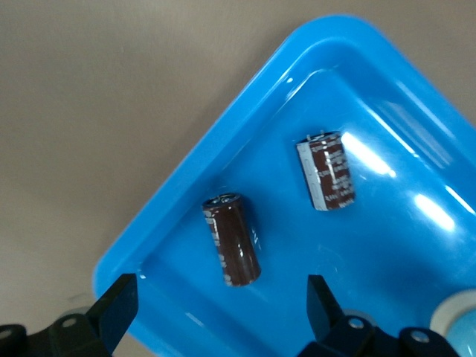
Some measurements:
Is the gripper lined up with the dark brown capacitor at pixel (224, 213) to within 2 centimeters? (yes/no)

no

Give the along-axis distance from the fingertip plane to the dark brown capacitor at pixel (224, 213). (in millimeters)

30

